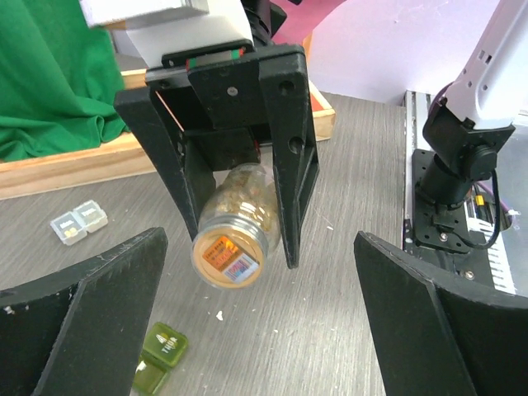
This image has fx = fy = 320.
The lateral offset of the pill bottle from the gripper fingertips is 1.2 cm to the left.
